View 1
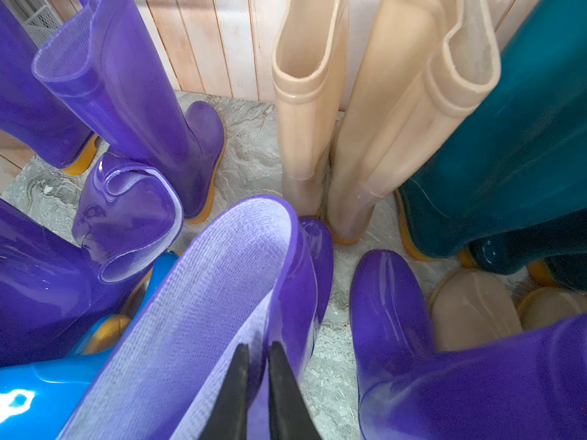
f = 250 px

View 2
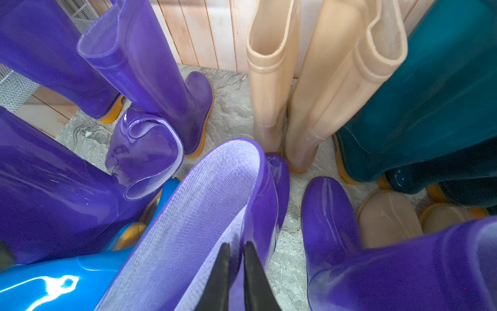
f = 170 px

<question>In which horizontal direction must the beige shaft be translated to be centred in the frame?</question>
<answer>left</answer>
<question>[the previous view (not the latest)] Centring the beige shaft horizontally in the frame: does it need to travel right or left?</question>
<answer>left</answer>
